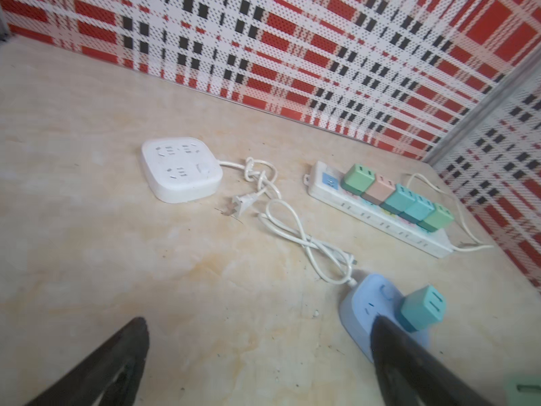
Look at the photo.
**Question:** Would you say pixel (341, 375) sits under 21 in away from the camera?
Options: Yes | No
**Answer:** Yes

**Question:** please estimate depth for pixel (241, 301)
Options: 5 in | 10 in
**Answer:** 10 in

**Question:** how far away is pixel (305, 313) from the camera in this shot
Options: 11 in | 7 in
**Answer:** 11 in

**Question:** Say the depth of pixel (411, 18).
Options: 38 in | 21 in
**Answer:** 21 in

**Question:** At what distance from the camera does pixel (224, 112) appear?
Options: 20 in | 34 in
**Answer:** 20 in

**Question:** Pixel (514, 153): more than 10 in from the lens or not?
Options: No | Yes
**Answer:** Yes

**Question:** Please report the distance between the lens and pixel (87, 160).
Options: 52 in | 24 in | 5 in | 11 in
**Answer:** 11 in

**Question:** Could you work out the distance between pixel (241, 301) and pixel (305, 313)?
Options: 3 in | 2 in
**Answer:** 3 in

